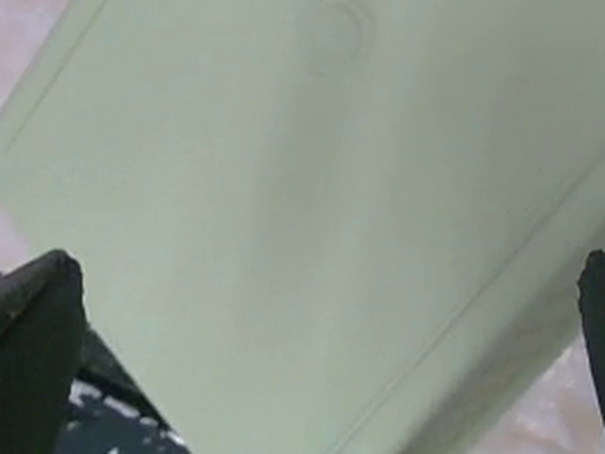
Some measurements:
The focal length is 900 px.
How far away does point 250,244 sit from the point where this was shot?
Its depth is about 28.4 cm.
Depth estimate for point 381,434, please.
Close to 26.5 cm.
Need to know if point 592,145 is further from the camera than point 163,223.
Nope.
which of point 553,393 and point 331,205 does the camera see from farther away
The more distant is point 553,393.
